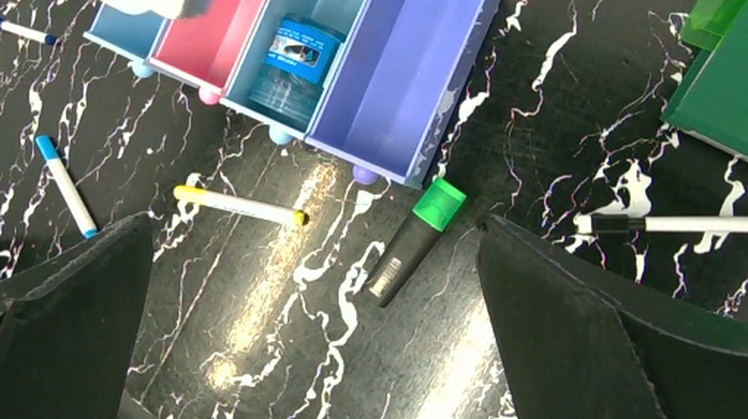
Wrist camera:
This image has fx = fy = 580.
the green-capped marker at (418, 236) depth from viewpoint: 42.1 centimetres.
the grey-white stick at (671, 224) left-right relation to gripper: Right.
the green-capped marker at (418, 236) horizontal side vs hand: Right.
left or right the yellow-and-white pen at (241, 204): Left.
